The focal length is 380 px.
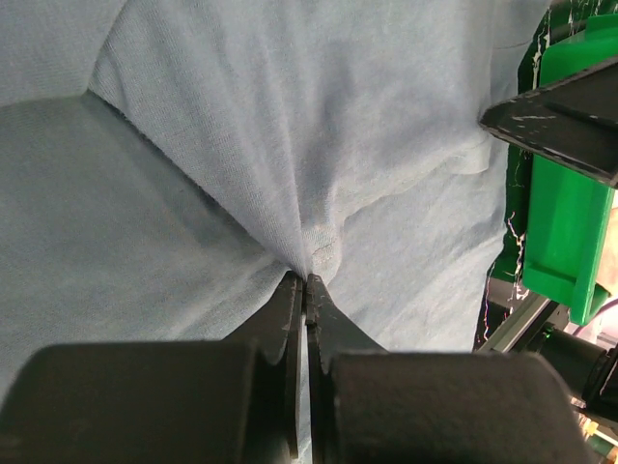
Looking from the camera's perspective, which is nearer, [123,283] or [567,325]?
[123,283]

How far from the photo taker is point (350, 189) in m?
0.175

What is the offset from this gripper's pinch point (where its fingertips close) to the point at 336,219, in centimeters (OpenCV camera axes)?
(1.4, -2.7, 2.9)

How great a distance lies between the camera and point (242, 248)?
0.155 metres

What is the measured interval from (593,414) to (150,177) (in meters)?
0.463

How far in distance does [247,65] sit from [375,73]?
0.066 metres

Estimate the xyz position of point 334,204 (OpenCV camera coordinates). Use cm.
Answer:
(1.1, -1.4, 17.1)

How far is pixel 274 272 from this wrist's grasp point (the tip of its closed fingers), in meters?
0.025

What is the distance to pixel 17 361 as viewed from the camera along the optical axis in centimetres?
11.5

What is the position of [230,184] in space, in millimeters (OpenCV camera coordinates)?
(-29, -18, 136)

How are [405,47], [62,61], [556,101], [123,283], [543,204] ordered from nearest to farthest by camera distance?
[62,61] → [123,283] → [405,47] → [556,101] → [543,204]

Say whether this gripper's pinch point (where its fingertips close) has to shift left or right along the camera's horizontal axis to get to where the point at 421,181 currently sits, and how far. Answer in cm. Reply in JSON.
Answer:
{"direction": "right", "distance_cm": 6.7}

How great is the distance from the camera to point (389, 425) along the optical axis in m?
0.030

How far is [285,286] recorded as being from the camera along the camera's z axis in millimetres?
126

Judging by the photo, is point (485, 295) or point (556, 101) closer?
point (556, 101)

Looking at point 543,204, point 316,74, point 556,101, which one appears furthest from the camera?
point 543,204

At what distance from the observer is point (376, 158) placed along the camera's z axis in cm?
17.8

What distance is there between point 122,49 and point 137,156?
31 mm

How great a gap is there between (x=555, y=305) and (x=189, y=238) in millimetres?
473

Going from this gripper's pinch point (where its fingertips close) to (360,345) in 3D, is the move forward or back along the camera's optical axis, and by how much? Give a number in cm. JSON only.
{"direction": "back", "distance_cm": 6.9}

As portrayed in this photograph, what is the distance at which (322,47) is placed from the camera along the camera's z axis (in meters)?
0.151

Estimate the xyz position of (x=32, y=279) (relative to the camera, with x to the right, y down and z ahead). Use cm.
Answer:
(-8.3, 1.3, 11.1)

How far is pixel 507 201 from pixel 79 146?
301 millimetres

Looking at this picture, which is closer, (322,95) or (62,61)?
(62,61)

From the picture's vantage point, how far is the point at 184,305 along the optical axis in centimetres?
14.6

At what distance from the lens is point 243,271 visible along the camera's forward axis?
15.9 centimetres

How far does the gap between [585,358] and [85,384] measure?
0.490 meters
